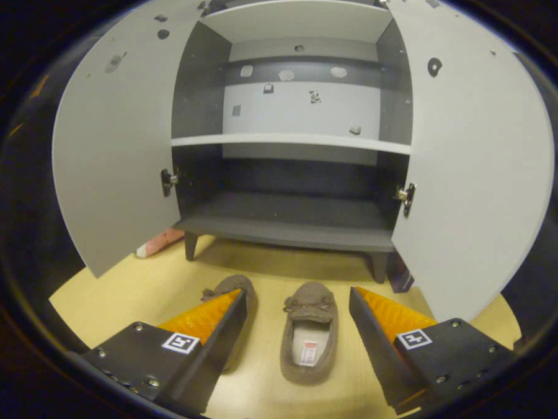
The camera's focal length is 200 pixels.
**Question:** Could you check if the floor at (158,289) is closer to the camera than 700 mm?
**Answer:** Yes

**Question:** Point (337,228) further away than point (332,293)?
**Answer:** Yes

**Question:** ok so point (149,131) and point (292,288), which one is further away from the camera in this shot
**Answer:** Point (292,288)

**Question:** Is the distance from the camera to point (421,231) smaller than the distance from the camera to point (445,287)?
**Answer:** No

